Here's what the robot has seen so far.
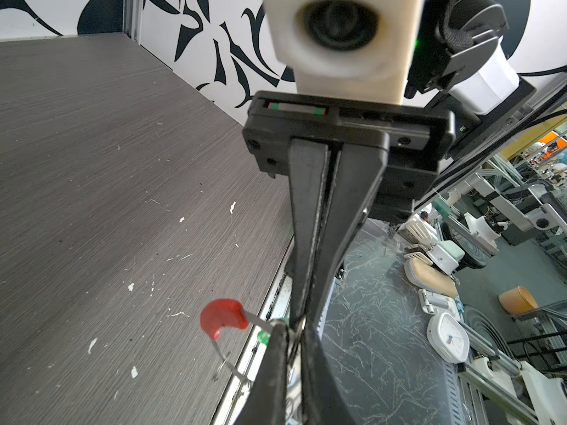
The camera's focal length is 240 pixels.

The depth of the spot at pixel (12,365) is 276 mm.
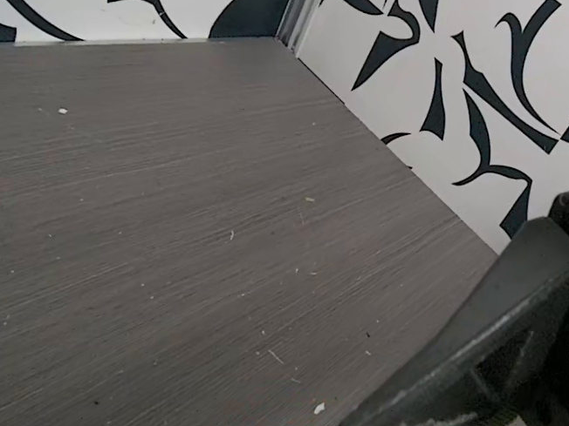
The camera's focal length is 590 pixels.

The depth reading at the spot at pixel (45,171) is 602 mm.
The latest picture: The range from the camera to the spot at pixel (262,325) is 553 mm.
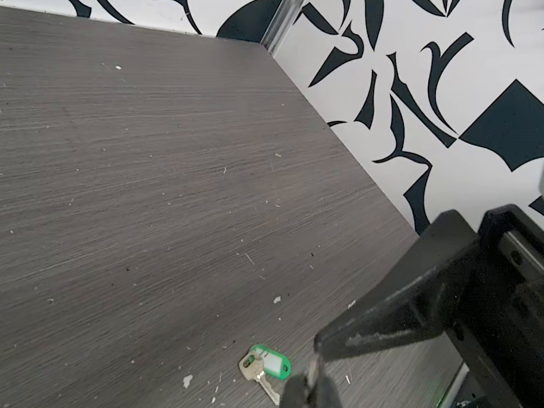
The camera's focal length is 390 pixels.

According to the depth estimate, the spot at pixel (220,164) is 565 mm from the camera.
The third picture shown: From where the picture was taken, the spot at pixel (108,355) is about 346 mm away.
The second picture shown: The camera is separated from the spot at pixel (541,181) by 762 mm.
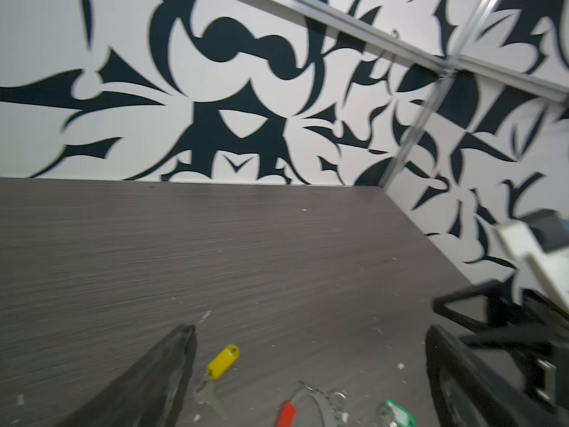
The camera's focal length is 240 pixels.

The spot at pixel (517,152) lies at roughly 561 mm from the camera.
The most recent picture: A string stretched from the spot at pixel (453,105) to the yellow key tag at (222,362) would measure 878 mm.
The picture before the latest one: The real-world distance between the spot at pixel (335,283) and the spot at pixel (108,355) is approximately 290 mm.
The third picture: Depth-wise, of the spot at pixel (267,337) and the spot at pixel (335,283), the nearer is the spot at pixel (267,337).
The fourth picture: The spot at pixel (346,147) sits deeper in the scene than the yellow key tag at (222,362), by 421 mm.
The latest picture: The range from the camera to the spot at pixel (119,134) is 530 mm.
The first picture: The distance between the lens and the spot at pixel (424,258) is 700 mm.
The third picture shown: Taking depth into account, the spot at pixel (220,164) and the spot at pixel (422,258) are 435 mm apart.
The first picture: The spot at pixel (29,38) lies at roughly 533 mm from the camera.
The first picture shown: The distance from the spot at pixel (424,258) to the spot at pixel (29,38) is 1109 mm.
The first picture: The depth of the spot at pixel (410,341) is 559 mm.
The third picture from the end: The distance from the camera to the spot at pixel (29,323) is 490 mm.
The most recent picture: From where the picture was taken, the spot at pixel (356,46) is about 570 mm away.
